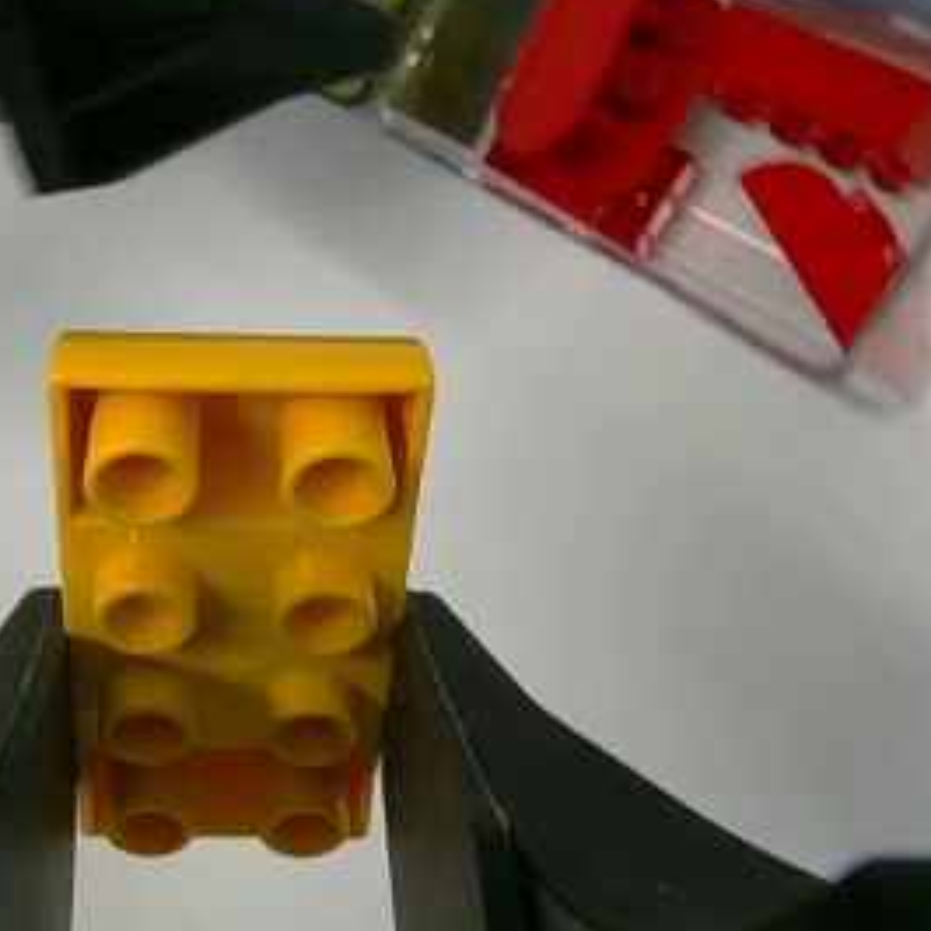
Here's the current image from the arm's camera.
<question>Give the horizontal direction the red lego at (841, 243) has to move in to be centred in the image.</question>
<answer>left</answer>
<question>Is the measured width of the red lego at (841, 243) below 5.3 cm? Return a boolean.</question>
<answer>true</answer>
